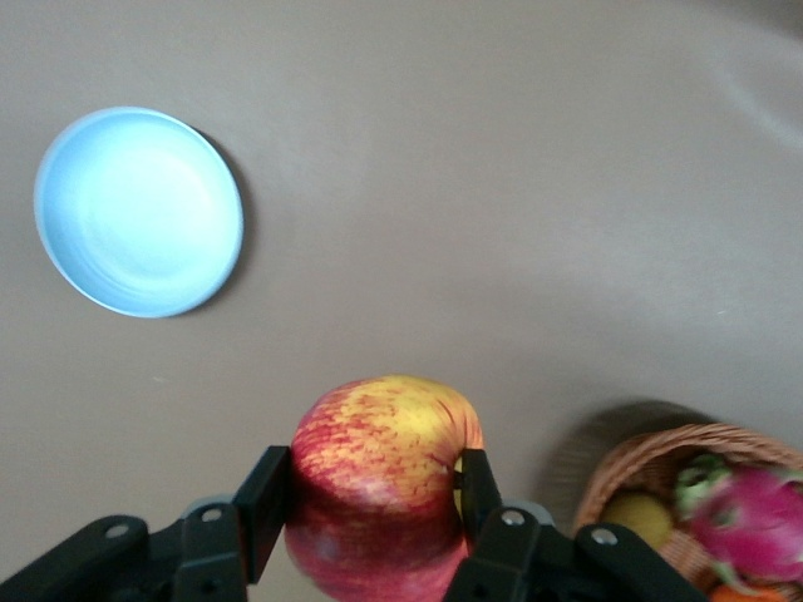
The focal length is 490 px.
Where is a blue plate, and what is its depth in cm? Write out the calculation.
Location: (138, 211)
Endpoints: (60, 133), (217, 290)
Apparent span = sqrt((217 - 60)^2 + (290 - 133)^2) = 222 px
True span: about 20.2 cm
Distance = focal length * true span / apparent span = 490 * 20.2 / 222 = 44.6 cm
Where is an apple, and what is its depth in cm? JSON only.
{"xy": [380, 483], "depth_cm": 13.3}
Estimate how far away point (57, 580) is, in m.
0.09
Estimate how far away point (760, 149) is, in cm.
47.6
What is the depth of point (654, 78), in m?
0.47
